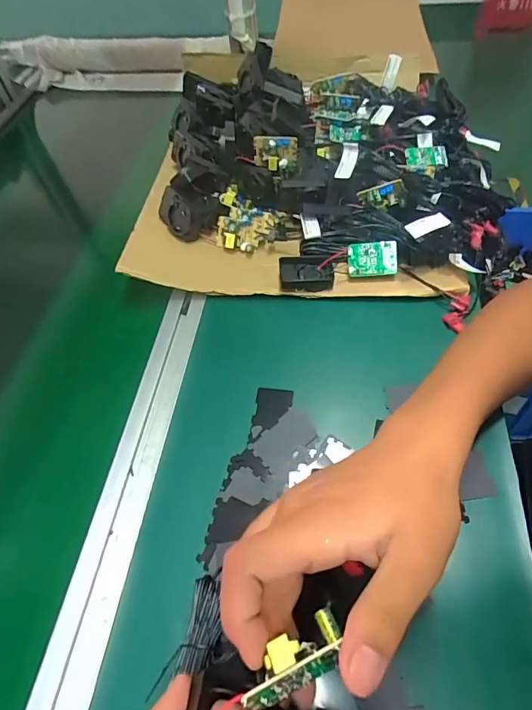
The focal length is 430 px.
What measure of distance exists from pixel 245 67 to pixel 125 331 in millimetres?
681

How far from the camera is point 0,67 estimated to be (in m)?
0.78

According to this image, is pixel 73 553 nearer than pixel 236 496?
No

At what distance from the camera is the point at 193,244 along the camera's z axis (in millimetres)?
514

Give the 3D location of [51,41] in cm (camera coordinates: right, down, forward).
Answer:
(-39.0, -58.0, 82.6)

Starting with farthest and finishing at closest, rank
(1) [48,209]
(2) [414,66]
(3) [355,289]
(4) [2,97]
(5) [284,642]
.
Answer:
(1) [48,209]
(4) [2,97]
(2) [414,66]
(3) [355,289]
(5) [284,642]

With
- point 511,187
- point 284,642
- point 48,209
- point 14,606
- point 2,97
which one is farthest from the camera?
point 511,187

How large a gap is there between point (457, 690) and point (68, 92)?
104.3 cm

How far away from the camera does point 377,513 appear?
20.7cm

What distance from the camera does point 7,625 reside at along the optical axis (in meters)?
0.98

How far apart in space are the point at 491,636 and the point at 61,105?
106.0 centimetres

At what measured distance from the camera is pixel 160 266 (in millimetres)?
476

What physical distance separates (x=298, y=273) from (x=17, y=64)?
2.564 feet

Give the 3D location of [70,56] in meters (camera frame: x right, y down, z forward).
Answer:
(-0.361, -0.561, 0.836)

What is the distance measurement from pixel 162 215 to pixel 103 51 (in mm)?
525

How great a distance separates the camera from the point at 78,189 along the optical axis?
949 mm

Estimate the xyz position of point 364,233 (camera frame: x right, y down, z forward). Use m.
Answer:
(0.113, -0.138, 0.472)

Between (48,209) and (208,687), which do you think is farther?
(48,209)

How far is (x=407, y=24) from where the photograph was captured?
65.2 cm

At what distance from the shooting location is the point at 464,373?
0.30 m

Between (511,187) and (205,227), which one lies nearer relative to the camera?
(205,227)

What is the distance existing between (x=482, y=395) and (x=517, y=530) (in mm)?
128

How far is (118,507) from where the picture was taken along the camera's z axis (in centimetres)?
36.8
